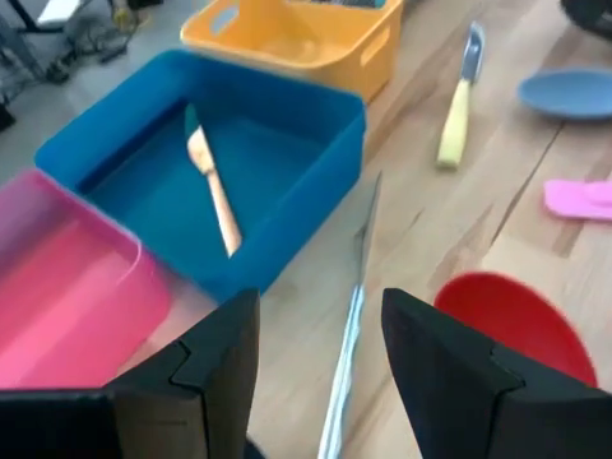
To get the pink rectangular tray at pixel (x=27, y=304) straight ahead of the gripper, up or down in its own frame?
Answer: down
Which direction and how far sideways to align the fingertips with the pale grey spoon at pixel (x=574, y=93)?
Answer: right 8.8 inches
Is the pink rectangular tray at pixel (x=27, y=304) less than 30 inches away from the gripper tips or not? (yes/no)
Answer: yes
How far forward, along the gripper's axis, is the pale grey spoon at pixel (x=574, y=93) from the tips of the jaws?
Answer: 9.9 inches
